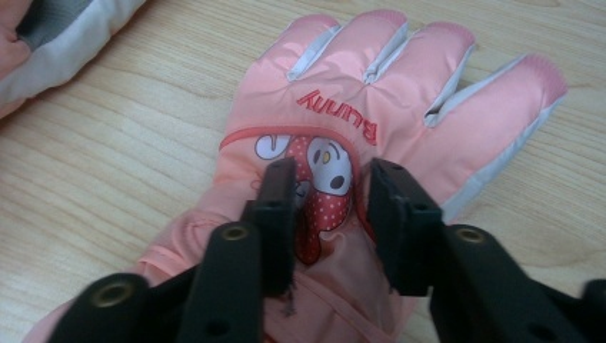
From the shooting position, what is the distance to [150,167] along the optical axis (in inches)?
5.25

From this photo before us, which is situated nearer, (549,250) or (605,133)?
(549,250)

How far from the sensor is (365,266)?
97 millimetres

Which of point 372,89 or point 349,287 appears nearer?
point 349,287

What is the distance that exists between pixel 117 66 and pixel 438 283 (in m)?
0.165

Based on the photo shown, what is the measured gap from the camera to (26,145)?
132 millimetres

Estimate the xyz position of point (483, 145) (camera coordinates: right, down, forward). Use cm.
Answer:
(6.3, -0.9, 10.7)

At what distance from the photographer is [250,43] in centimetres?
16.4

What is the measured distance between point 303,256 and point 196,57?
11.7 centimetres

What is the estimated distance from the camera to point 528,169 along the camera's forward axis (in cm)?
15.0

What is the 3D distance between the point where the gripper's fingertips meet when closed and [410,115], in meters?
0.041

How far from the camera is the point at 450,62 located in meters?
0.128

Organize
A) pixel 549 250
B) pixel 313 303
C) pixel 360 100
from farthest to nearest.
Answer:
pixel 549 250, pixel 360 100, pixel 313 303

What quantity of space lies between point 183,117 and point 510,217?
15.6 centimetres

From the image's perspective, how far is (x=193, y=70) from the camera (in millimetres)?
154

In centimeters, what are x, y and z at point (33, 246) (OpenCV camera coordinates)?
(-10.2, 2.9, 11.8)

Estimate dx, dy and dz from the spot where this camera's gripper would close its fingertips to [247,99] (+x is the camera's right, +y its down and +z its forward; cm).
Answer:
(-3.1, -3.5, 1.1)

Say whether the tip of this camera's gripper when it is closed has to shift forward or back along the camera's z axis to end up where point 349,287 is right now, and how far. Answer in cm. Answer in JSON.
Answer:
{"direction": "back", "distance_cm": 1.9}

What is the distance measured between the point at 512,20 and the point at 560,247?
13.9 centimetres

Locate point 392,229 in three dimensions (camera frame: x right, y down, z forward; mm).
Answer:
(23, 15, 79)

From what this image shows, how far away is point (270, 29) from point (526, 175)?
5.90 inches

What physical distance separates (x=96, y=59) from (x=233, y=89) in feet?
0.228

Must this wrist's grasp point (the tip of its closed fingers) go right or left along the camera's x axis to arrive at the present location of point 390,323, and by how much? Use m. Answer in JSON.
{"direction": "right", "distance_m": 0.019}

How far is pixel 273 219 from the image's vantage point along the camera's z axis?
2.83 inches

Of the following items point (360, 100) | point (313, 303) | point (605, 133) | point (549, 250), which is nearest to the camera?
point (313, 303)

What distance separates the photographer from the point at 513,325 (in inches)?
1.79
